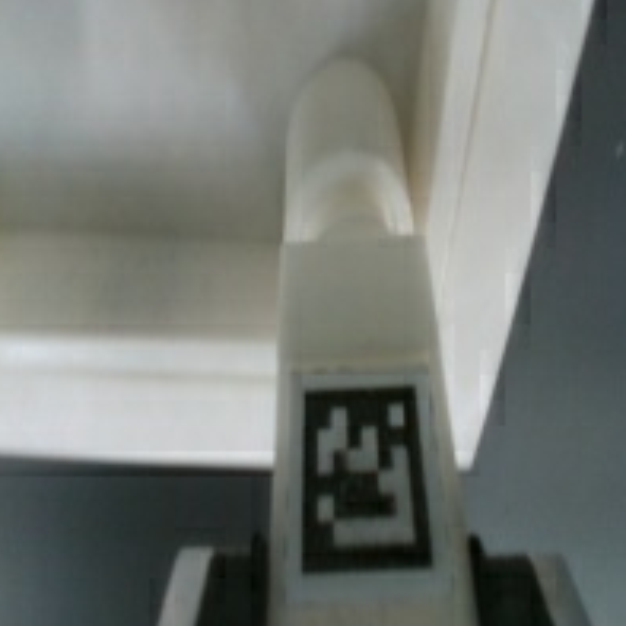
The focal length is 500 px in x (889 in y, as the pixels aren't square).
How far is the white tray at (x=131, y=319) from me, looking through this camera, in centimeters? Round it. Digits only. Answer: 15
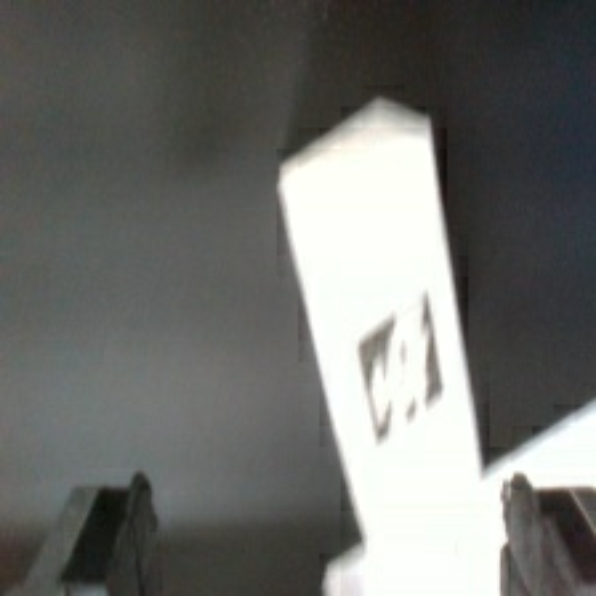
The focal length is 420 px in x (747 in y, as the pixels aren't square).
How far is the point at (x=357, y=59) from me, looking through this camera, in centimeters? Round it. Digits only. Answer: 12
